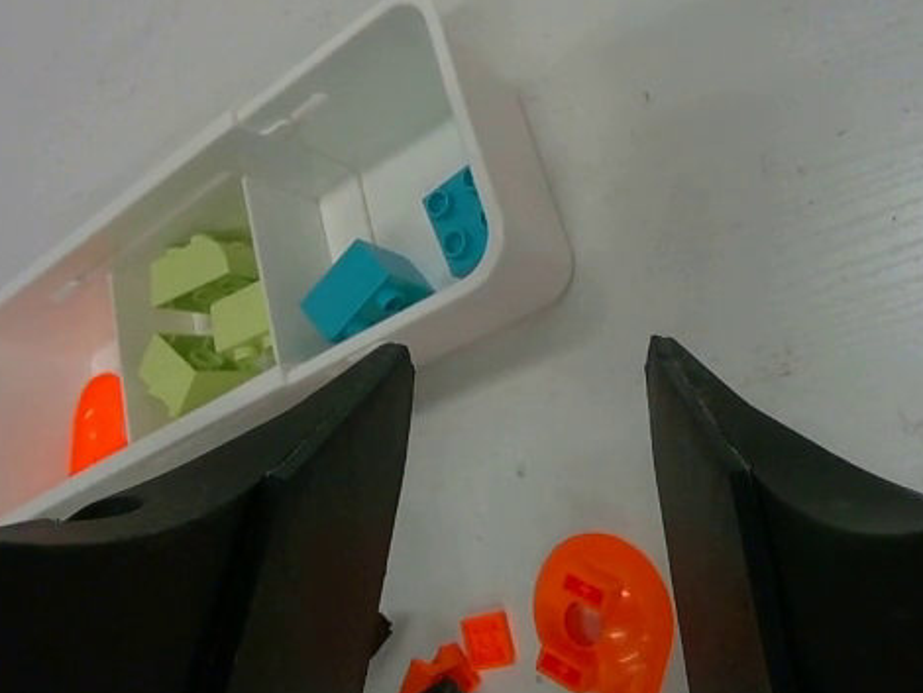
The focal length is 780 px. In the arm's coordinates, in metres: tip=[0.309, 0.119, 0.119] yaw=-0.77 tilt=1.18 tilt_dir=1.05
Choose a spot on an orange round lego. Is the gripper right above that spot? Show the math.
Orange round lego: at (601, 599)
Going straight down, the gripper lands at: (707, 387)
Offset right in the picture ~ -0.033 m
Offset up in the picture ~ -0.060 m
Picture right, in the arm's axes = (cos(yaw), sin(yaw)) = (cos(-0.77), sin(-0.77)) = (0.718, -0.696)
Picture up, in the arm's axes = (-sin(yaw), cos(yaw)) = (0.696, 0.718)
Move = offset right * picture right + offset up * picture up = -0.033 * (0.718, -0.696) + (-0.060) * (0.696, 0.718) = (-0.065, -0.020) m
New position = tip + move = (0.309, 0.119) + (-0.065, -0.020) = (0.244, 0.099) m
Length of the move = sqrt((-0.065)**2 + (-0.020)**2) = 0.068 m
Lined up (within 0.02 m)? 0.068 >= 0.02, so no
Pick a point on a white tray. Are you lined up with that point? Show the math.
White tray: at (330, 158)
Going straight down, the gripper lands at: (707, 387)
Offset right in the picture ~ -0.134 m
Offset up in the picture ~ 0.090 m
Picture right, in the arm's axes = (cos(yaw), sin(yaw)) = (cos(-0.77), sin(-0.77)) = (0.718, -0.696)
Picture up, in the arm's axes = (-sin(yaw), cos(yaw)) = (0.696, 0.718)
Move = offset right * picture right + offset up * picture up = -0.134 * (0.718, -0.696) + 0.090 * (0.696, 0.718) = (-0.034, 0.158) m
New position = tip + move = (0.309, 0.119) + (-0.034, 0.158) = (0.275, 0.277) m
Length of the move = sqrt((-0.034)**2 + 0.158**2) = 0.162 m
Lined up (within 0.02 m)? 0.162 >= 0.02, so no
